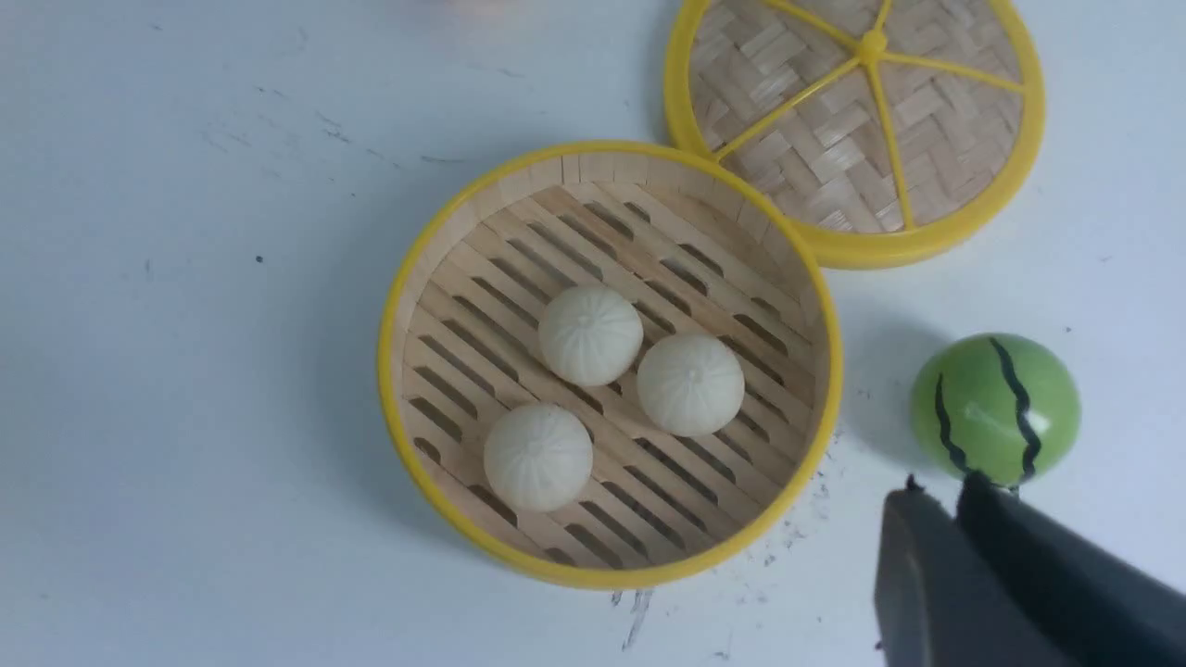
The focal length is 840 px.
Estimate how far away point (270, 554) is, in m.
0.44
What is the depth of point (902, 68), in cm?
45.3
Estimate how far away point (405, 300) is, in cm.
41.5
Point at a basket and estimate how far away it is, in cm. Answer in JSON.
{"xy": [627, 216], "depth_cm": 45.3}
